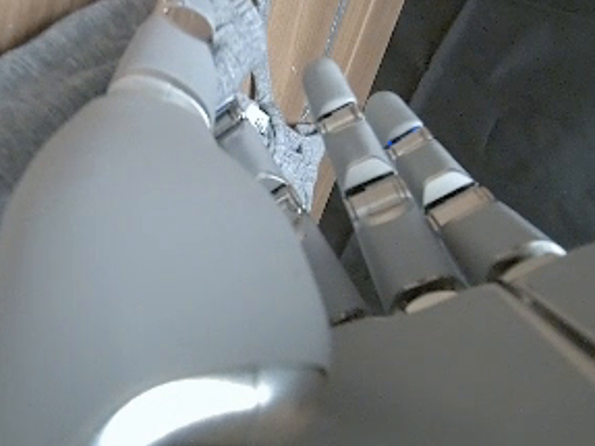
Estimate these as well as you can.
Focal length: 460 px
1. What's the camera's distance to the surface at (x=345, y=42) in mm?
424
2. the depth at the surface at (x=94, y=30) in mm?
117
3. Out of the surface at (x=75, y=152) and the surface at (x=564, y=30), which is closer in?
surface at (x=75, y=152)
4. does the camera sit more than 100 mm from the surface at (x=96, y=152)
No
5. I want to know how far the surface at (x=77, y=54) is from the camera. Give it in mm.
113
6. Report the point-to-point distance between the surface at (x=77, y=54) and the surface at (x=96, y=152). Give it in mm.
71
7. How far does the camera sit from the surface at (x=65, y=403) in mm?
43
